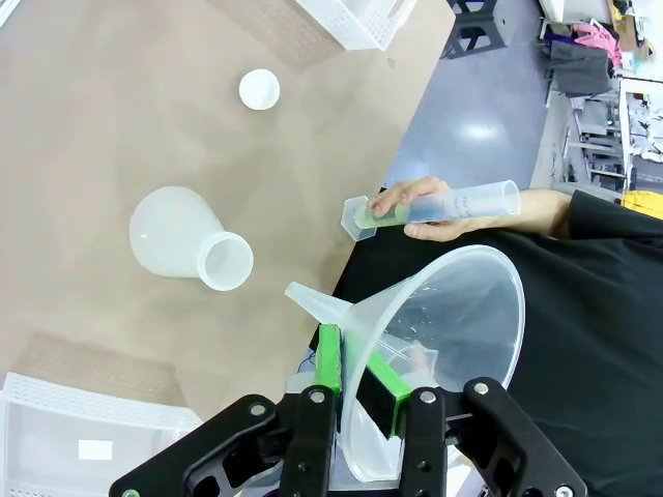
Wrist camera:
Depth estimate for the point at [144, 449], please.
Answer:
17.3 in
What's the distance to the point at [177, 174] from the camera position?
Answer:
16.0 in
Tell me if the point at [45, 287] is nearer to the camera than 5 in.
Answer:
No
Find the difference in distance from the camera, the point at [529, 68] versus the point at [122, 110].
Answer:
102.8 in
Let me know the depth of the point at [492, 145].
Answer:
105.9 in
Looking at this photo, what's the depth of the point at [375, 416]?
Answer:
4.6 in
